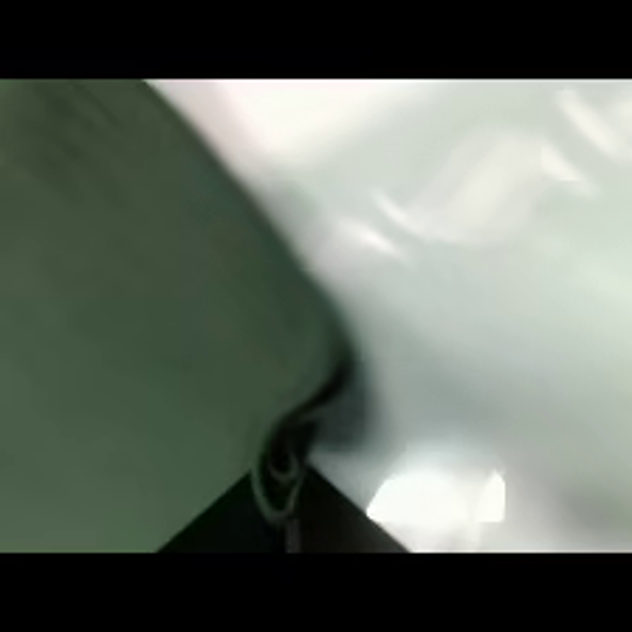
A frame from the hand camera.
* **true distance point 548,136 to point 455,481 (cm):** 8
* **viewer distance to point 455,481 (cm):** 16
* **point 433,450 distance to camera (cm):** 16
